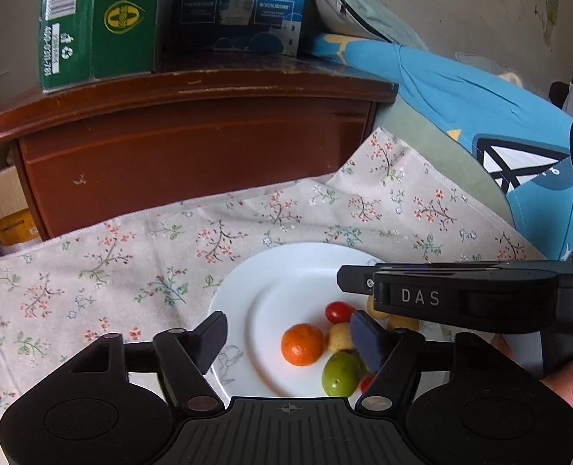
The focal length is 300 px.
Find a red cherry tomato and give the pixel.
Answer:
[339,311]

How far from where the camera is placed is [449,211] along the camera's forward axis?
318mm

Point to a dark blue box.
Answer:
(238,6)

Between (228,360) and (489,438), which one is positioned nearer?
(489,438)

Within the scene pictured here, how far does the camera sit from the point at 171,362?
2.98 inches

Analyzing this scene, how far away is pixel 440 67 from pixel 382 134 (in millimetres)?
122

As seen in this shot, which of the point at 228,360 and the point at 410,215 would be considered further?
the point at 410,215

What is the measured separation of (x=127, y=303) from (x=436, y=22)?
3.702ft

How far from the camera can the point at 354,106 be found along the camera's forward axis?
0.366 m

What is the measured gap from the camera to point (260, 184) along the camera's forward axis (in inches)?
15.08

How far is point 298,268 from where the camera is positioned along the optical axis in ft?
0.939

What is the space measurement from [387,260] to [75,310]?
1.077ft

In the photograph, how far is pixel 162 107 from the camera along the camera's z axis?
10.02 inches

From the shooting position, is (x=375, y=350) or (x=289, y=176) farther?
(x=289, y=176)

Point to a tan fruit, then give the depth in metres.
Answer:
[339,336], 0.213 metres

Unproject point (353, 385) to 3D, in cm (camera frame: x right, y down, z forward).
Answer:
(4.7, 10.6, 18.5)

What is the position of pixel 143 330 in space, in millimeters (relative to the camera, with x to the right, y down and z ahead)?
(-119, 80, 217)

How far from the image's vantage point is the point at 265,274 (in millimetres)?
272

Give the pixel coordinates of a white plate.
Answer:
(285, 272)

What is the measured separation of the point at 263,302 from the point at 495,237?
0.848ft

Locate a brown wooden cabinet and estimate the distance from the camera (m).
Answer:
[194, 141], 0.298 m

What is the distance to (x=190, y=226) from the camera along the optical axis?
12.20 inches

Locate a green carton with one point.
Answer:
[94,22]
